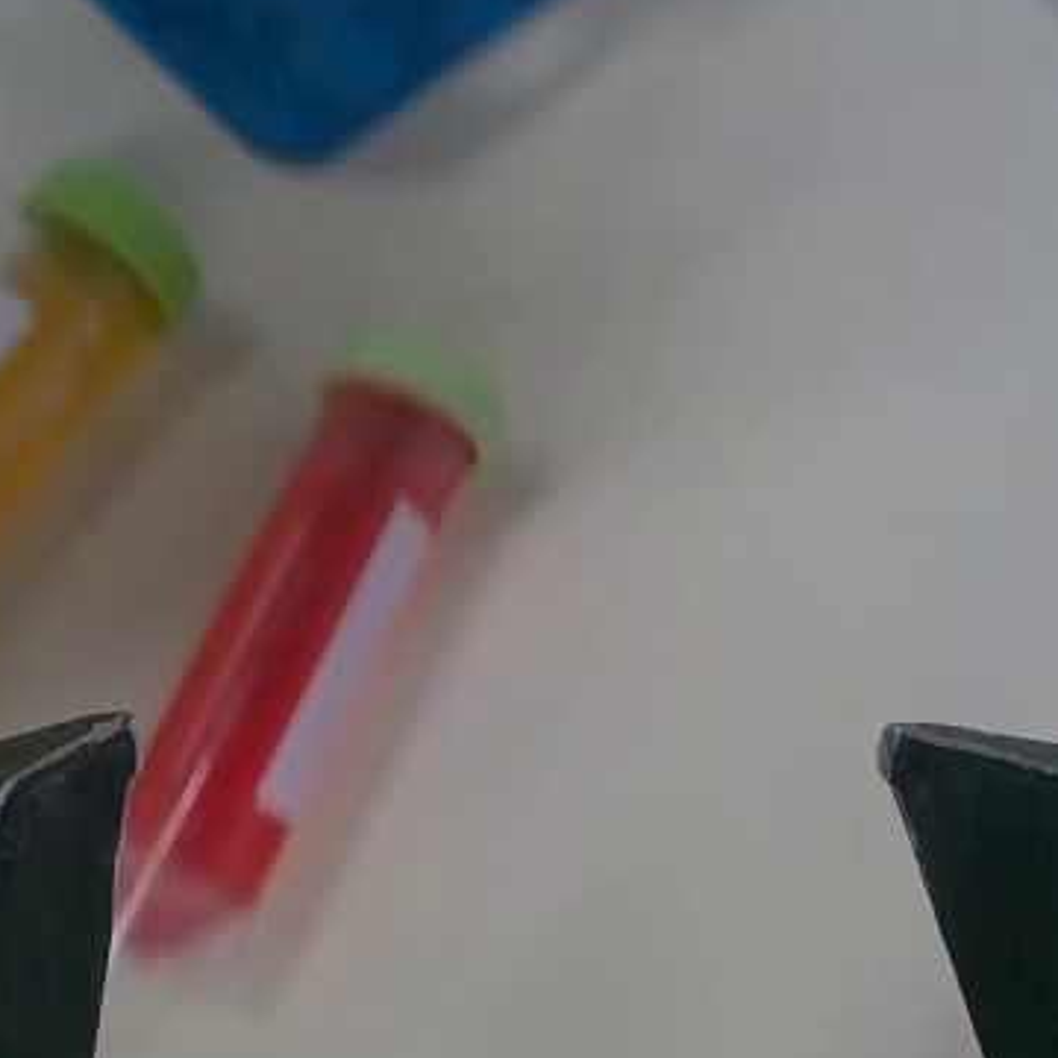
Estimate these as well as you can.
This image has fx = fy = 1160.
Based on the photo, the length of the red tube at column 254, row 724 is estimated at 122 millimetres.
The breadth of the red tube at column 254, row 724 is about 28 millimetres.
The camera sees the red tube at column 254, row 724 at a depth of 194 millimetres.
